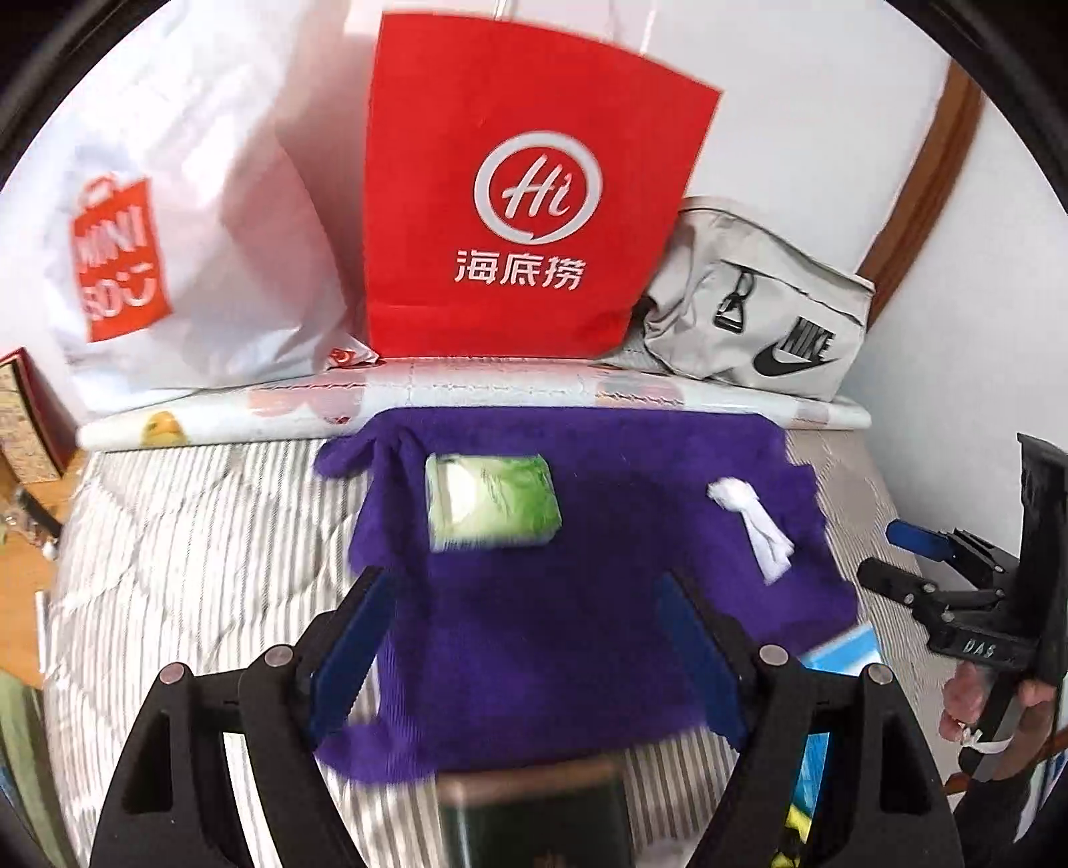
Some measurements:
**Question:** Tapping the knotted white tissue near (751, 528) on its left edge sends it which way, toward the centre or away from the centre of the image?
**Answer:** Away from the centre.

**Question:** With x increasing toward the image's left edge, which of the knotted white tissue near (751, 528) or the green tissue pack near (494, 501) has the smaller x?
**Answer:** The knotted white tissue.

